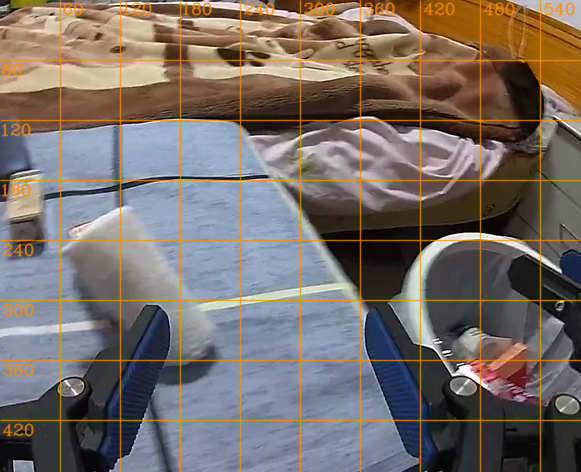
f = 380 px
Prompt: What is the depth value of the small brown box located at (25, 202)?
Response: approximately 25.4 centimeters

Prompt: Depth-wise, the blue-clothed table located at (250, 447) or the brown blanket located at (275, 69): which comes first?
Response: the blue-clothed table

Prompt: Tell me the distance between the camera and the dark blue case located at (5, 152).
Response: approximately 31.0 centimeters

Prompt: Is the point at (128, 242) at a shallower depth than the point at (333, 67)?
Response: yes

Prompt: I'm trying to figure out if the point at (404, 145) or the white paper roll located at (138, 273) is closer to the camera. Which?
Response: the white paper roll located at (138, 273)

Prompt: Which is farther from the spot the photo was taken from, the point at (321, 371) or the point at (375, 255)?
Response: the point at (375, 255)

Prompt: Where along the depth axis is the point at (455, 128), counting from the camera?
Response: approximately 75.1 centimeters

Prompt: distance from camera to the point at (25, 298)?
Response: approximately 22.3 centimeters

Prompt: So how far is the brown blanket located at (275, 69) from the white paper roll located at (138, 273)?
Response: approximately 77.3 centimeters

